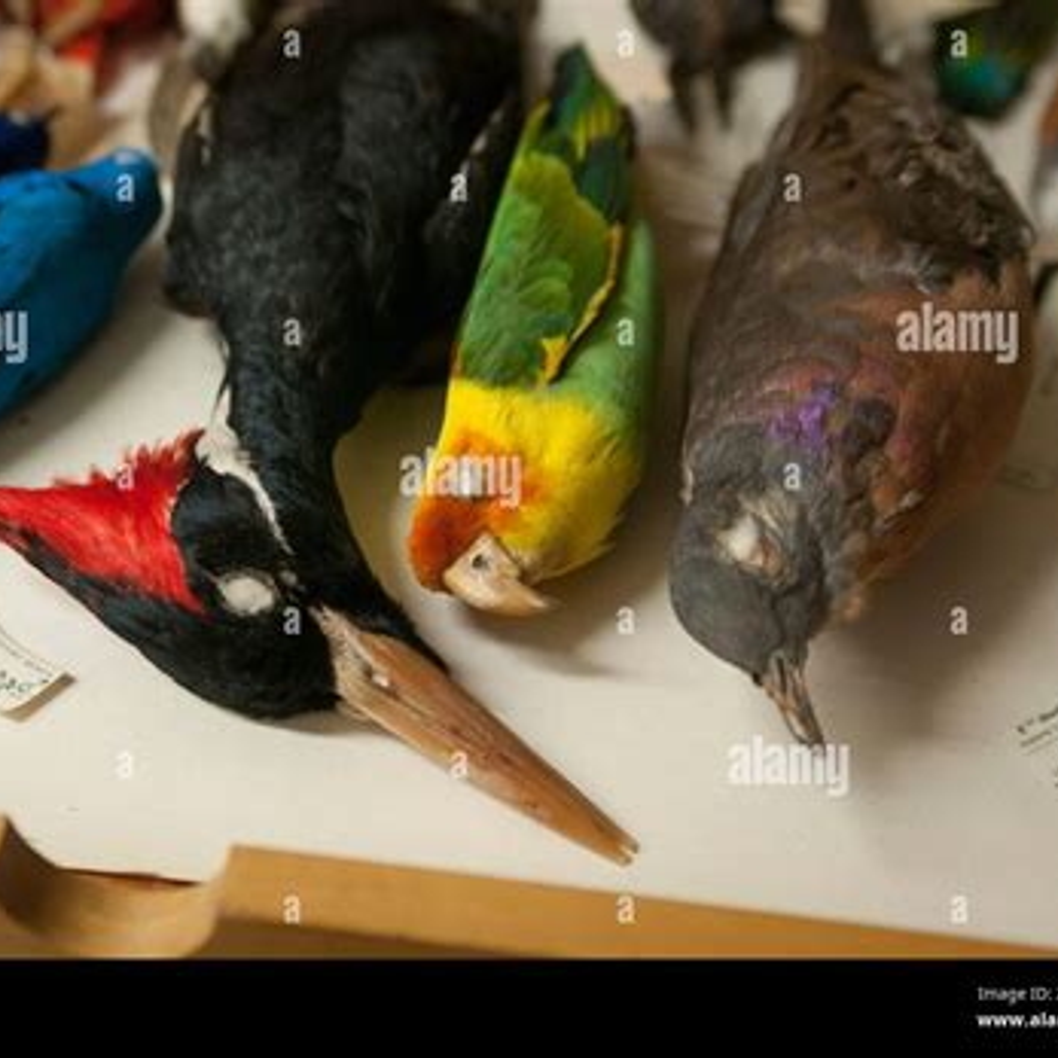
Need the farther of the surface at (635, 59) and the bird specimen @ (544, 367) from the camera. Answer in a sentence.
Between the surface at (635, 59) and the bird specimen @ (544, 367), the greater distance from the camera belongs to the surface at (635, 59).
What is the distance between the camera and the surface at (971, 410)? Answer in a sentence.
The distance between the camera and the surface at (971, 410) comes out to 84.1 cm.
What's the depth of the surface at (833, 681) in this frame? Answer in a sentence.
The camera sees the surface at (833, 681) at a depth of 86.6 cm.
What is the distance between the camera and the surface at (458, 227)? Answer in a sentence.
The camera sees the surface at (458, 227) at a depth of 94.1 cm.
Could you work out the distance between the surface at (971, 410) and the bird specimen @ (544, 367)? Answer in a sentence.
A straight line from the surface at (971, 410) to the bird specimen @ (544, 367) would be 14.2 cm long.
